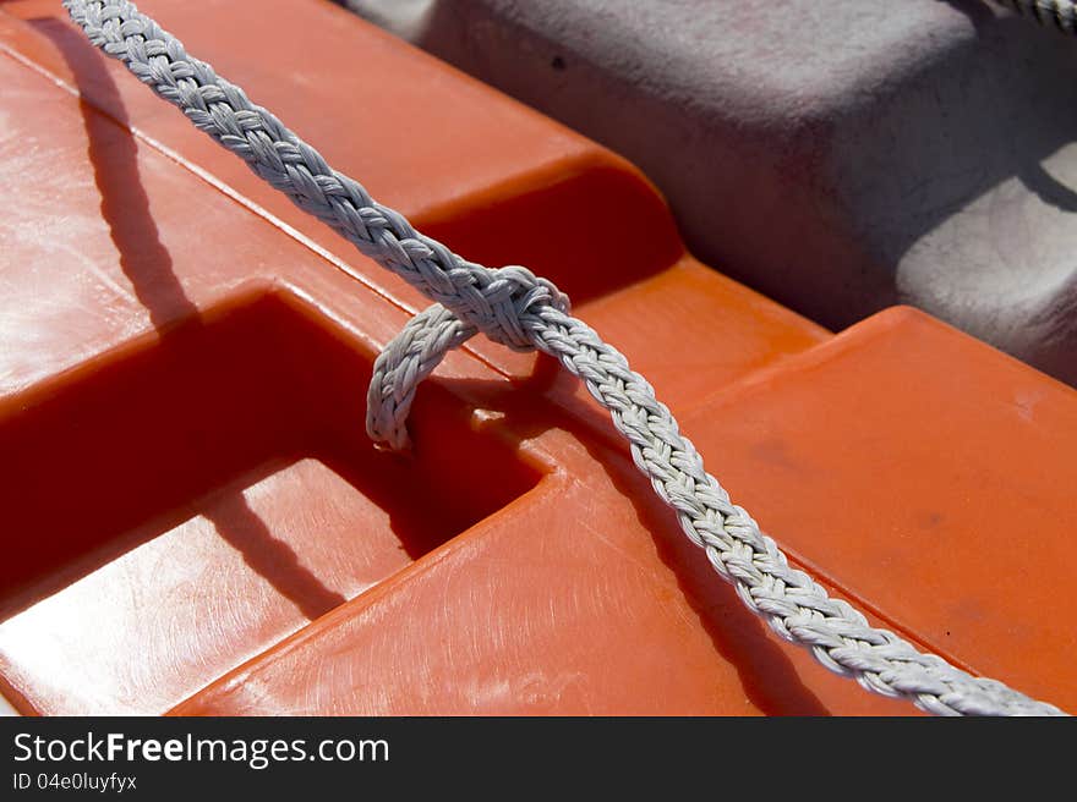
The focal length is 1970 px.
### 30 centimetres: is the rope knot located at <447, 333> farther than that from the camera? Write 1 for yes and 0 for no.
1

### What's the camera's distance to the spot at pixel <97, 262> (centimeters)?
49.9 centimetres

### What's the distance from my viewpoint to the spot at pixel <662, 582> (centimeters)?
42.1 centimetres

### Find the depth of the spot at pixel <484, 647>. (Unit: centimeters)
40.6 centimetres

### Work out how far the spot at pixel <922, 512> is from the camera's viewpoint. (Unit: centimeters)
43.9 centimetres

